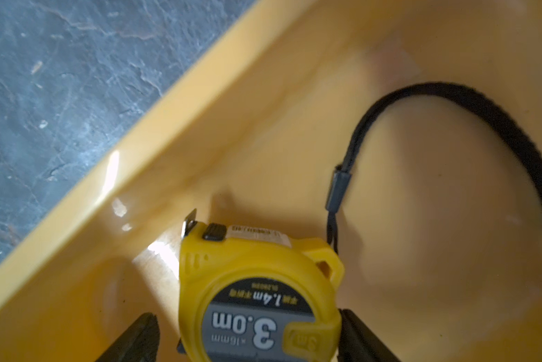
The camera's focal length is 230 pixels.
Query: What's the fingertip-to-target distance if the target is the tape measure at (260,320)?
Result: 2.0 centimeters.
